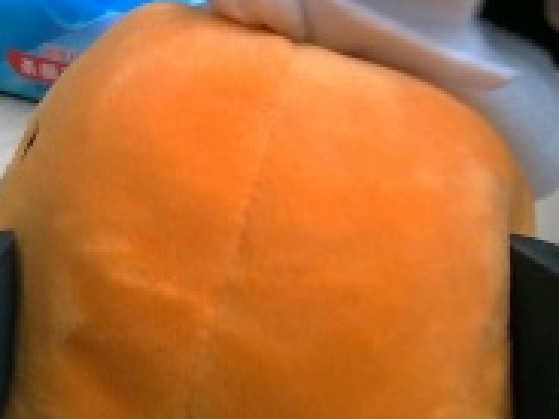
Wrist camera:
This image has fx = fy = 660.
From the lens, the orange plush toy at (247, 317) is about 7.4 centimeters away.
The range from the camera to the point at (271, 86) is 8.3 centimeters.
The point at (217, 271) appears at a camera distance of 7.5 centimeters.
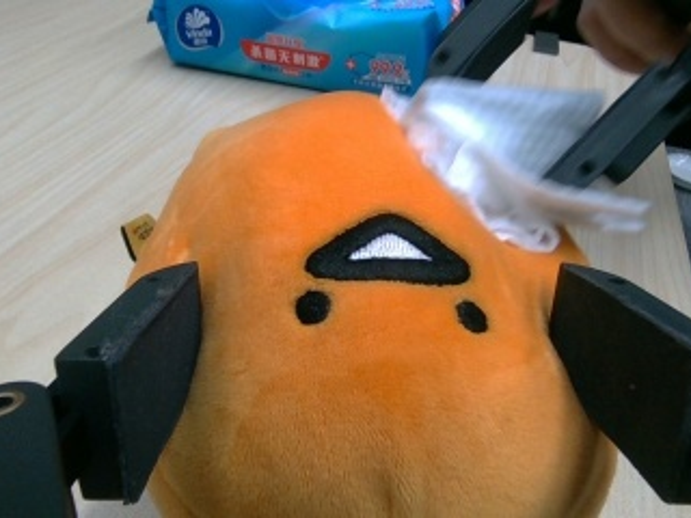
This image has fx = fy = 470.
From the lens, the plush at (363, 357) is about 7.8 centimeters away.
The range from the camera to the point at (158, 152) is 26.1 centimeters.
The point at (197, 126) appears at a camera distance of 28.3 centimeters.
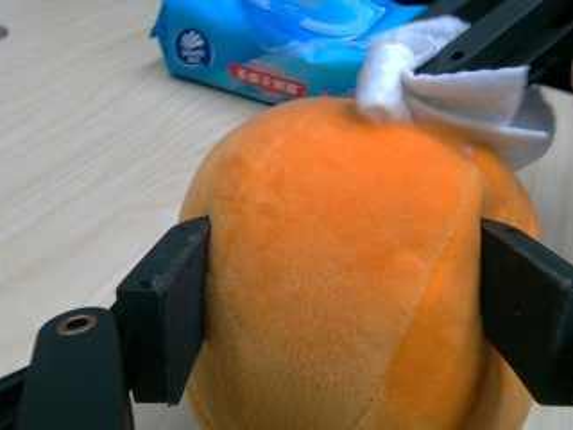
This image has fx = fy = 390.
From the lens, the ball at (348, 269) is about 7.1 centimeters away.
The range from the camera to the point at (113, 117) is 27.9 centimeters.
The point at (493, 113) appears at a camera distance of 8.4 centimeters.
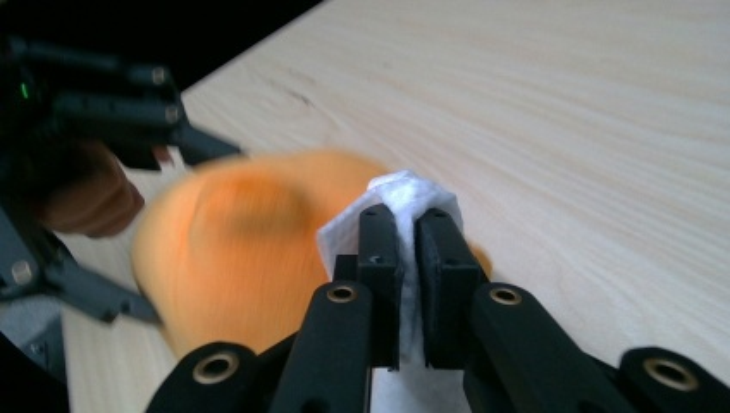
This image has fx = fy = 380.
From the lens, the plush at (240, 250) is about 10.8 centimeters away.
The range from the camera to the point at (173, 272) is 12.6 centimeters.
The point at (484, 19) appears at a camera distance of 36.7 centimeters.
